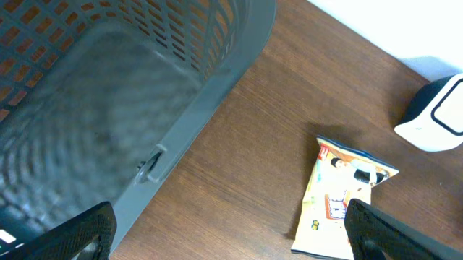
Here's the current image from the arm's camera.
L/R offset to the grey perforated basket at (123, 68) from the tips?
That's 0.184m left.
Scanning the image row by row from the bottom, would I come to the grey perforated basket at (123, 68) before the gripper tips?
No.
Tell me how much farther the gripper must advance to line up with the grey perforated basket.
Close to 0.326m.
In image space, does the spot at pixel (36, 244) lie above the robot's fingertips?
No.
